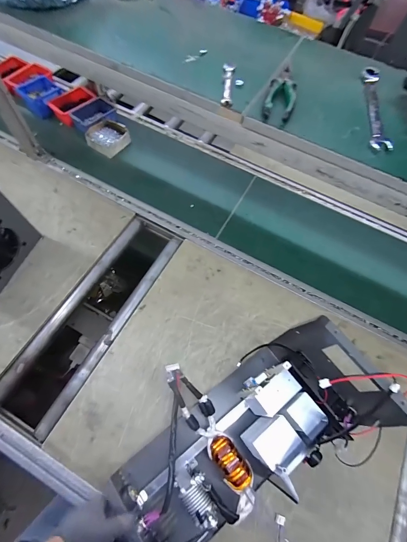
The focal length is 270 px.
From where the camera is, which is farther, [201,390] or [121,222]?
[121,222]

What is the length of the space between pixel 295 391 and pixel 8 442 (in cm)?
59.1

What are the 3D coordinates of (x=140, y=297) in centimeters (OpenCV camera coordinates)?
(-17.4, 7.2, 73.9)

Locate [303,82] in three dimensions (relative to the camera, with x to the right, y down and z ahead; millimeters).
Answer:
(188, -355, 507)

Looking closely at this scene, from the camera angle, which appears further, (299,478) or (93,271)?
(93,271)

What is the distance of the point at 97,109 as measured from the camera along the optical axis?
0.988 meters

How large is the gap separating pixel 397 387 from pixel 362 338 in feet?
1.301

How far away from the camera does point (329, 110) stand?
473mm

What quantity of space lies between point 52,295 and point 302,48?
79.9 cm

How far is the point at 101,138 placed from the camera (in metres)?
0.917

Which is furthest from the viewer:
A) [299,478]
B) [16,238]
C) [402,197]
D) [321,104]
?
[16,238]

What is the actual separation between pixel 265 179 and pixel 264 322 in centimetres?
49.0

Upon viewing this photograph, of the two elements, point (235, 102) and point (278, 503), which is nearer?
point (235, 102)

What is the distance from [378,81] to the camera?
49.7 cm

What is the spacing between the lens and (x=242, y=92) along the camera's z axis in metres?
0.472

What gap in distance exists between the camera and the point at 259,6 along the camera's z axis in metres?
1.262

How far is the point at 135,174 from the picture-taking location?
3.006 ft

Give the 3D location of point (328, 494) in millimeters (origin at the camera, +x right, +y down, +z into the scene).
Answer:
(264, 471, 569)

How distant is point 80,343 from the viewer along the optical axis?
0.898 m

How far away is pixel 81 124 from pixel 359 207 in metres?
0.996

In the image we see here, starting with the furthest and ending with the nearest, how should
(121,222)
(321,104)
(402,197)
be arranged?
(121,222), (321,104), (402,197)

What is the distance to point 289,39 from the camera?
56.2 centimetres

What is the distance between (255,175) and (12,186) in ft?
2.534
